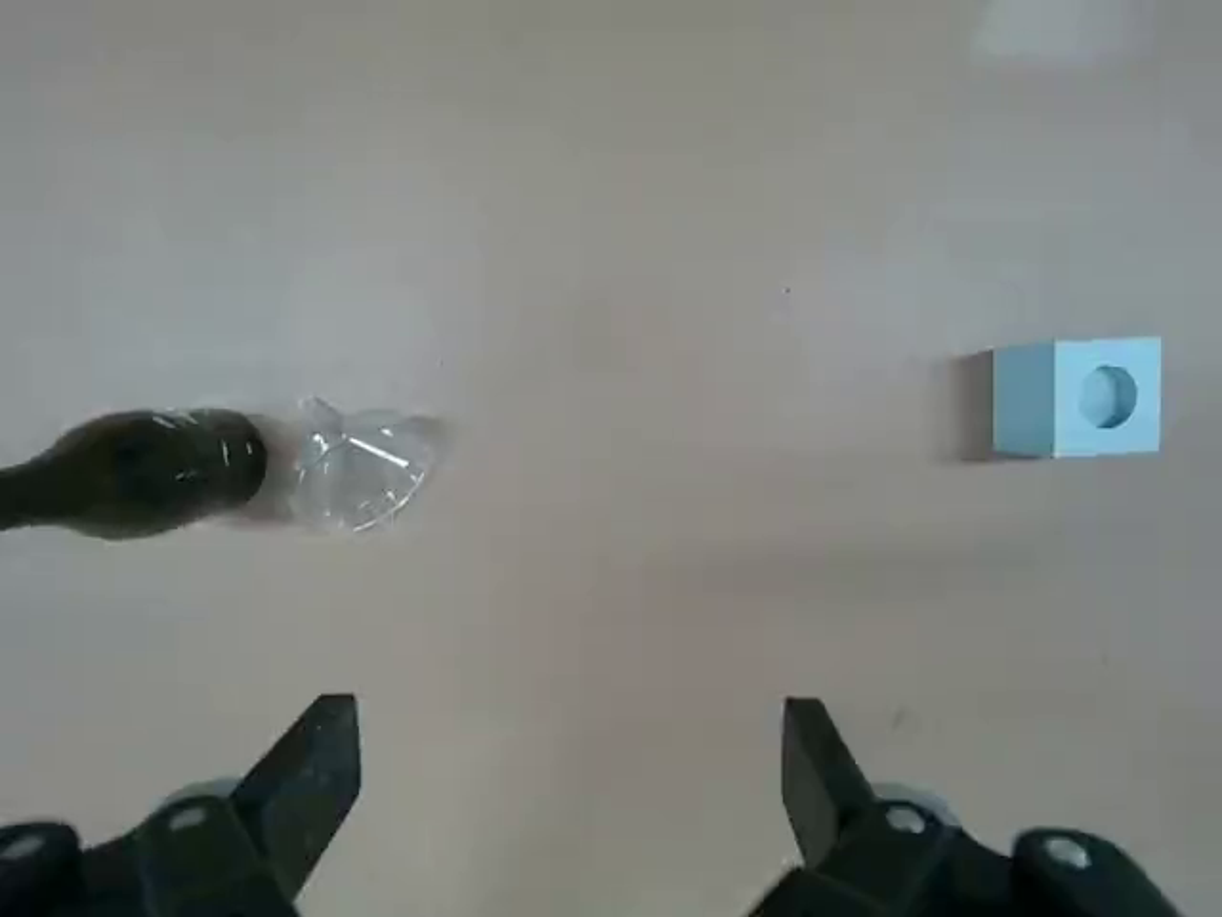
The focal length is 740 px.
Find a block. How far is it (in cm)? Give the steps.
Location: (1072, 400)
Edges: (1076, 341), (1076, 455)
Size in pixels = 455 − 341 = 114 px
Actual size ≈ 8.9 cm
Depth = focal length × actual size / size in pixels = 740 × 8.9 / 114 = 57.8 cm
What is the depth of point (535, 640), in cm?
64.0
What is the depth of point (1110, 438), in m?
0.58
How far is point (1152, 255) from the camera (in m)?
0.65
